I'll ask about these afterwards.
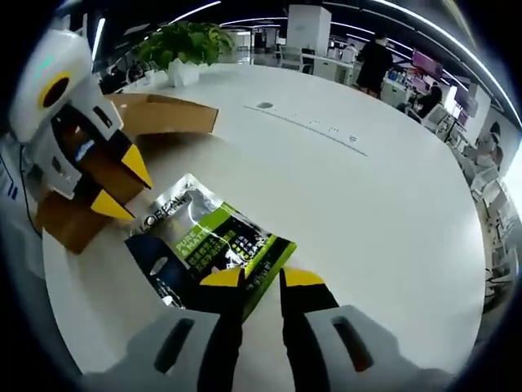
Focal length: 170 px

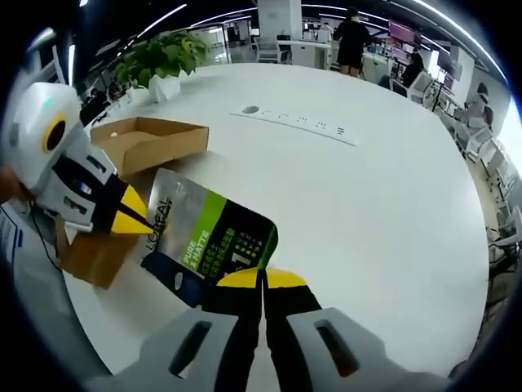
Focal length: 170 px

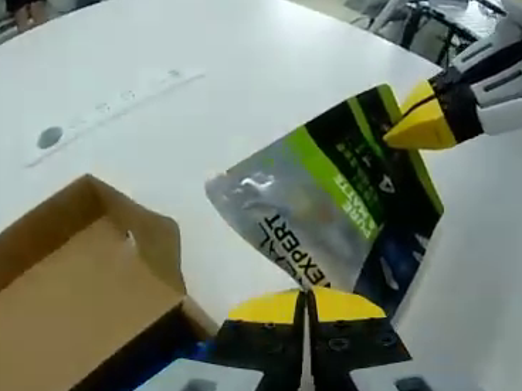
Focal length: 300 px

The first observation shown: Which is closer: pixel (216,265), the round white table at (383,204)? That would be pixel (216,265).
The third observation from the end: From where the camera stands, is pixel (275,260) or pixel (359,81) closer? Pixel (275,260) is nearer the lens.
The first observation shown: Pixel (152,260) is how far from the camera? Around 13.6cm.
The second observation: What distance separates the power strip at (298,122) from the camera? About 33.0cm from the camera.
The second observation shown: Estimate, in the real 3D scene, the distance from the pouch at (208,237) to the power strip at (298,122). I'd say 28.9cm.
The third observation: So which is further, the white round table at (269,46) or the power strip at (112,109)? Probably the white round table.
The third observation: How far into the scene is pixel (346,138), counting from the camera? The depth is 17.5cm.
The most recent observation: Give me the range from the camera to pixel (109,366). Its depth is about 11.5cm.
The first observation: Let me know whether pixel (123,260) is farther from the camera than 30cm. No.
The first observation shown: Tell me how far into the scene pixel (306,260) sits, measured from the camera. Its depth is about 14.8cm.
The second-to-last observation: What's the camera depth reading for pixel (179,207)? Around 15.1cm.
